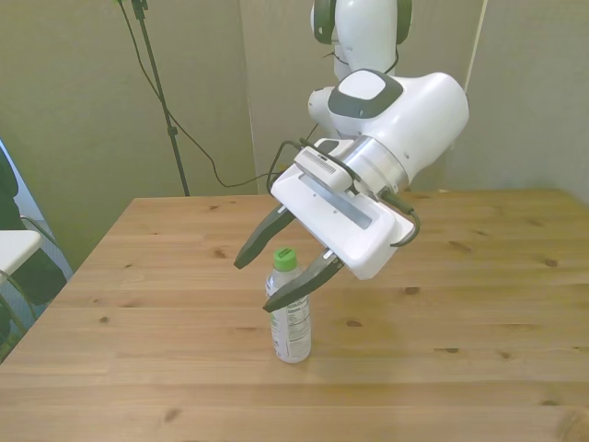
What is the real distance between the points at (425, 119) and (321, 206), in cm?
15.3
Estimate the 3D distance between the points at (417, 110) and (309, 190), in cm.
15.5
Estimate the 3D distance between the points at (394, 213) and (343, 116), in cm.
16.4
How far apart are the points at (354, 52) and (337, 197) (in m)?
0.33
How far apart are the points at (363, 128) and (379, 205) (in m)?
0.12
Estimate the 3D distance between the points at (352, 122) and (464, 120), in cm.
13.2
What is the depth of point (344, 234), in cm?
38.5
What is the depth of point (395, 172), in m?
0.41
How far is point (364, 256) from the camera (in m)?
0.36
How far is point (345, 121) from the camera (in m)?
0.47
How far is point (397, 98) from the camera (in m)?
0.43
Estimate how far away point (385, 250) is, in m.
0.37
